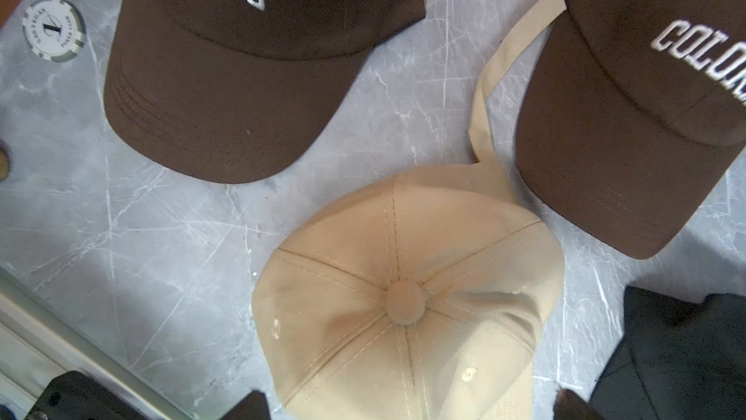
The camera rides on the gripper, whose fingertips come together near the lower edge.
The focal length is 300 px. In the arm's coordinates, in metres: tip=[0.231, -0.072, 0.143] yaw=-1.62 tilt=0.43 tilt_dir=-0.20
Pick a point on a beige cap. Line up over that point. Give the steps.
Beige cap: at (406, 296)
Where the gripper would land: (409, 375)
Gap right in the picture ≈ -0.001 m
Gap up in the picture ≈ 0.028 m
Picture right, in the arm's axes = (cos(yaw), sin(yaw)) = (cos(-1.62), sin(-1.62)) = (-0.049, -0.999)
Picture up, in the arm's axes = (-sin(yaw), cos(yaw)) = (0.999, -0.049)
Move = gap right × picture right + gap up × picture up = -0.001 × (-0.049, -0.999) + 0.028 × (0.999, -0.049) = (0.028, 0.000) m
Goal = tip + move = (0.231, -0.072) + (0.028, 0.000) = (0.259, -0.072) m
Distance to move = √(0.028² + 0.000²) = 0.028 m
Lined up to begin with (within 0.02 m)? 0.028 ≥ 0.02, so no
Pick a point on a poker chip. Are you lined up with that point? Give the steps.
Poker chip: at (66, 28)
Where the gripper would land: (409, 375)
Gap right in the picture ≈ -0.234 m
Gap up in the picture ≈ 0.185 m
Picture right, in the arm's axes = (cos(yaw), sin(yaw)) = (cos(-1.62), sin(-1.62)) = (-0.049, -0.999)
Picture up, in the arm's axes = (-sin(yaw), cos(yaw)) = (0.999, -0.049)
Move = gap right × picture right + gap up × picture up = -0.234 × (-0.049, -0.999) + 0.185 × (0.999, -0.049) = (0.196, 0.225) m
Goal = tip + move = (0.231, -0.072) + (0.196, 0.225) = (0.427, 0.153) m
Distance to move = √(0.196² + 0.225²) = 0.298 m
Lined up (within 0.02 m)? 0.298 ≥ 0.02, so no
